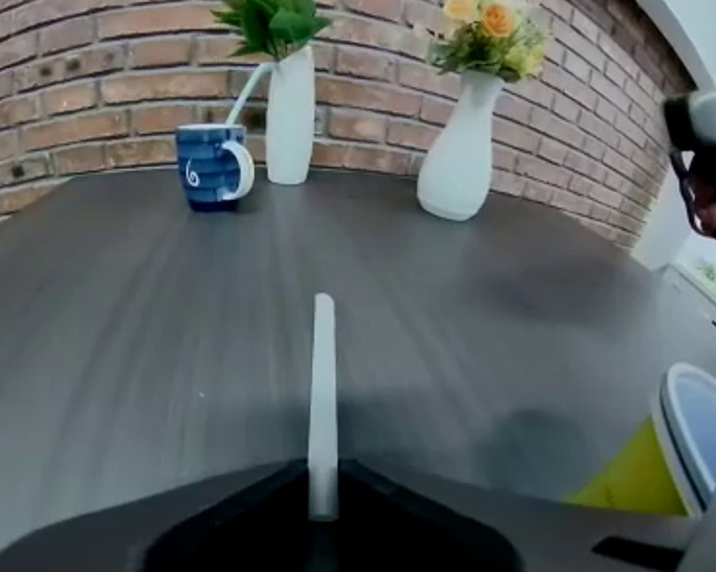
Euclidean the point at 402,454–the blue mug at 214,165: 31.0 centimetres.
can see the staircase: No.
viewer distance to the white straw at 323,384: 13.7 centimetres.
